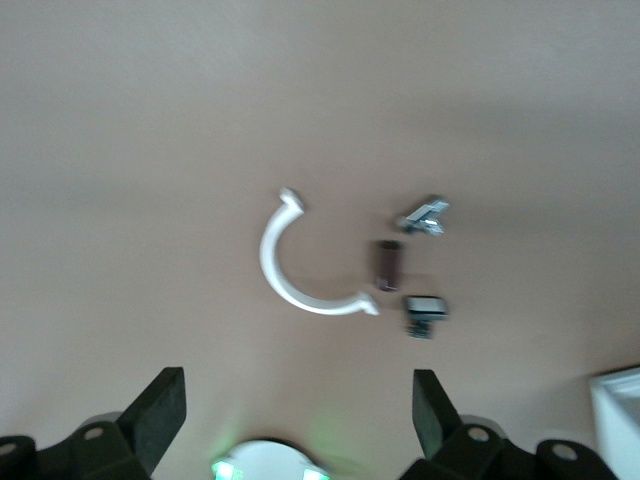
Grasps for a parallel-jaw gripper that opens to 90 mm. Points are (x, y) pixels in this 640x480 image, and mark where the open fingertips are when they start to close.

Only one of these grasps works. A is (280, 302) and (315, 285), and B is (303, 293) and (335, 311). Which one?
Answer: A

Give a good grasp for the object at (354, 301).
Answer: [[275, 299], [299, 272]]

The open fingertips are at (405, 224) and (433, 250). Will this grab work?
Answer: No

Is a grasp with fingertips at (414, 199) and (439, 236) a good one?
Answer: Yes

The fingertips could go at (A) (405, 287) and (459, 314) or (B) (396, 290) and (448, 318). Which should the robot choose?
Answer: B

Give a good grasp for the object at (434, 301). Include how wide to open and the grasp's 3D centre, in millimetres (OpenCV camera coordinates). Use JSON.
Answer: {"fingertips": [[391, 302], [457, 302]], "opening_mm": 89, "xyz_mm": [137, 80, 526]}

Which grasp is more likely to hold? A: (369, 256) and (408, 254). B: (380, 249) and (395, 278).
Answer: A

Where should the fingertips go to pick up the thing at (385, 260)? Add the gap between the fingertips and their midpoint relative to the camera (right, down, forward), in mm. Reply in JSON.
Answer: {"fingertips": [[370, 263], [406, 264]], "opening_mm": 47, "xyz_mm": [85, 26, 507]}

